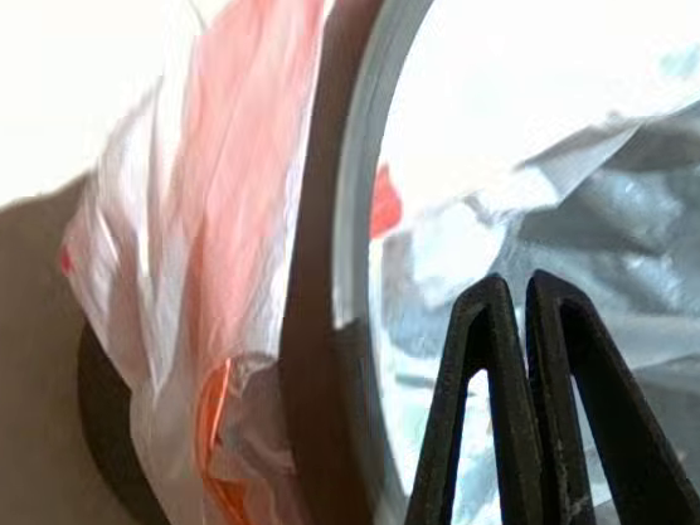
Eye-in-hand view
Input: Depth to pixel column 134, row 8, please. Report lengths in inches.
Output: 17.7
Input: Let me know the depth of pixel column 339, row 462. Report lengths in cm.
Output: 13.1
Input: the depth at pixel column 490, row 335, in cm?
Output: 10.8
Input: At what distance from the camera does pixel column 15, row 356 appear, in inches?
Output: 15.3
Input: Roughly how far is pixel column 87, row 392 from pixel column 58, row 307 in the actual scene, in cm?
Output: 4.2
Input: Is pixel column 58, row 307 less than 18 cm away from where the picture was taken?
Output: No.
